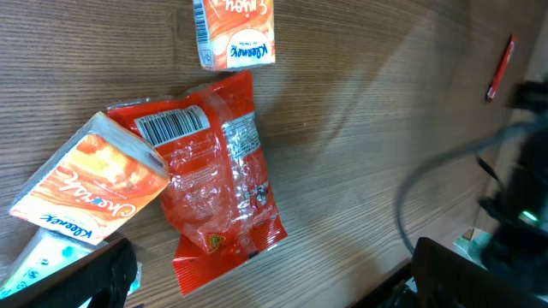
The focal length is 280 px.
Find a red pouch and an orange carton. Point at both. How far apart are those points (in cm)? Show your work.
Red pouch: at (199, 127), depth ≈ 19.0 cm
Orange carton: at (101, 178), depth ≈ 15.3 cm
Offset across the image ≈ 5.4 cm
Depth offset = 19.0 - 15.3 = 3.7 cm
Distance = √(offset across the image² + depth offset²) = √(5.4² + 3.7²) = 6.5 cm
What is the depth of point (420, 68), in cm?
40.9
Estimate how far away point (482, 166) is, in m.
0.748
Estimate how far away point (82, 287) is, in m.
0.070
